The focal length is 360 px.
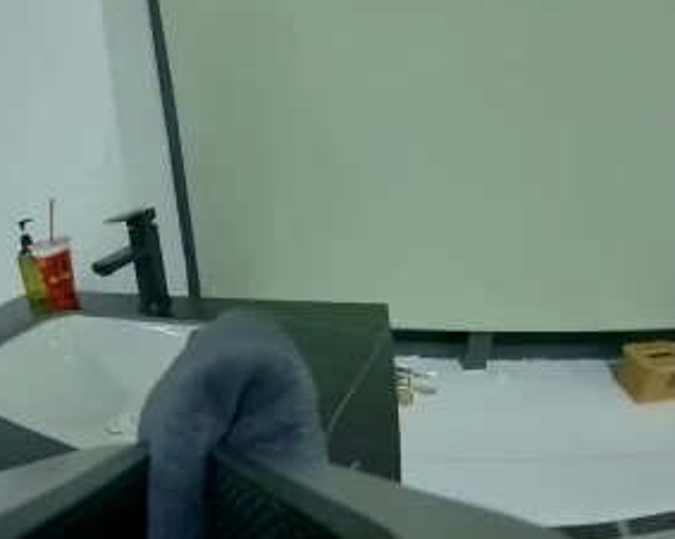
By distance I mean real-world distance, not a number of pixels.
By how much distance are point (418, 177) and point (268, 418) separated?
2.560 ft

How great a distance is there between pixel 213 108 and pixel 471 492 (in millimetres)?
986

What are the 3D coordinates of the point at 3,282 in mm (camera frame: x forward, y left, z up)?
(729, 957, -43)

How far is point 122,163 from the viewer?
62.3 centimetres

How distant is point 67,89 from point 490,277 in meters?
1.050

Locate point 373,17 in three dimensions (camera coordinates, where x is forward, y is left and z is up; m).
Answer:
(0.707, -0.112, 0.524)

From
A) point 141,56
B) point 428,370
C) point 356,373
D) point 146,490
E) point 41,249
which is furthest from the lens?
point 428,370

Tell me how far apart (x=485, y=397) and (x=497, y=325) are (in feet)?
0.558

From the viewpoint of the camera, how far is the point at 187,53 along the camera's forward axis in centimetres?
74.0

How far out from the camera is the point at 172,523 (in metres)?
0.082

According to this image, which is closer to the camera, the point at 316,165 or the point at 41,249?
the point at 41,249

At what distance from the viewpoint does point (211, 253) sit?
35.72 inches

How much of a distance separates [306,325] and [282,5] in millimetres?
691

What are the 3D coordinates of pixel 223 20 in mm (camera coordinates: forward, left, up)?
(712, 221, 591)

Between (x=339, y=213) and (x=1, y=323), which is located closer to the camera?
(x=1, y=323)

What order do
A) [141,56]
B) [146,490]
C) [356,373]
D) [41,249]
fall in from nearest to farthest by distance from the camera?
[146,490]
[356,373]
[41,249]
[141,56]

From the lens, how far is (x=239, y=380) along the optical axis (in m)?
0.099

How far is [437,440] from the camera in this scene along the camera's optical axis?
30.23 inches

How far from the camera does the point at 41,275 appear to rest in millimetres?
510

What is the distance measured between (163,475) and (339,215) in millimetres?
799

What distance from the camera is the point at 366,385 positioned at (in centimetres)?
39.3

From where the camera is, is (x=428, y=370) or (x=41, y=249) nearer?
(x=41, y=249)

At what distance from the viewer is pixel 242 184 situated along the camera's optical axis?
0.846 meters
